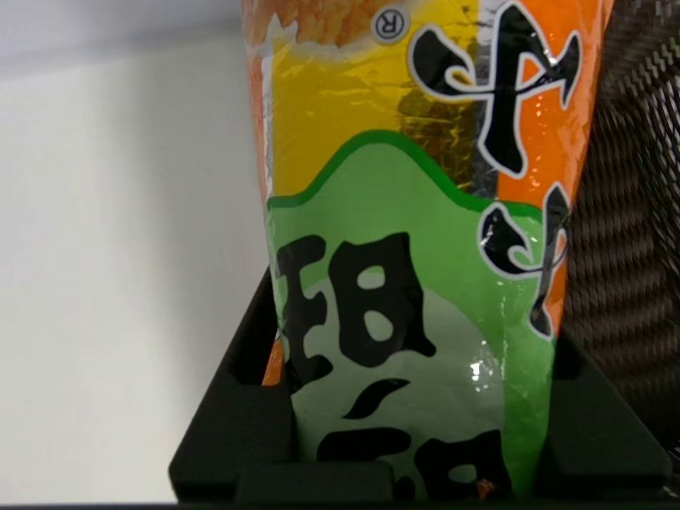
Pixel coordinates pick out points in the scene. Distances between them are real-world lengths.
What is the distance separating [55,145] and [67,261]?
84 mm

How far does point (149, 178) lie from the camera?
12.79 inches

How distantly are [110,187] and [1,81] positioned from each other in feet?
0.373

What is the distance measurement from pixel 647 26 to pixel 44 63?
16.05 inches

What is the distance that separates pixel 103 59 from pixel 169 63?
0.048 meters

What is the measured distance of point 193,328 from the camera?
12.12 inches

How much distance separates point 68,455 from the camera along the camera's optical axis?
295 millimetres

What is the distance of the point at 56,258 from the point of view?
12.46 inches

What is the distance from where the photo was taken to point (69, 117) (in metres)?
0.332

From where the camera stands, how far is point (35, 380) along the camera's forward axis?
0.303 m

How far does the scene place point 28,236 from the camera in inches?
12.56

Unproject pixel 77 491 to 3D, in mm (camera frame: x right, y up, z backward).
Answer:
(-167, -150, -292)

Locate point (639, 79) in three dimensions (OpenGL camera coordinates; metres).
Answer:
(0.205, 0.120, -0.304)

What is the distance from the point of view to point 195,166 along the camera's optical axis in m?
0.326
